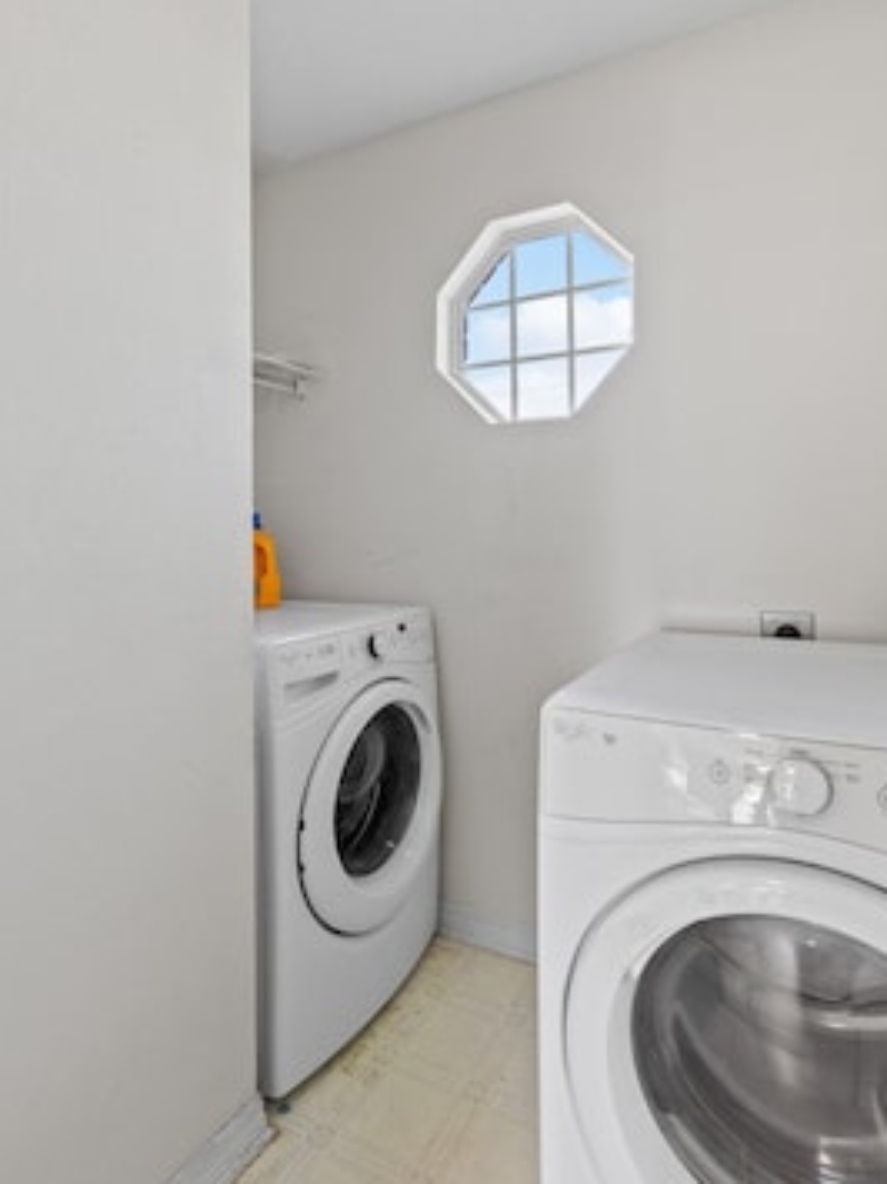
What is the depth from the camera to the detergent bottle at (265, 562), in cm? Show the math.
Edge pixels: (260, 513), (263, 611)
Actual size parallel to the image plane: about 27.8 cm
Apparent size = sqrt((263 - 260)^2 + (611 - 513)^2) = 98 px
Focal length: about 690 px
Distance = focal length * actual size / apparent size = 690 * 27.8 / 98 = 195.7 cm
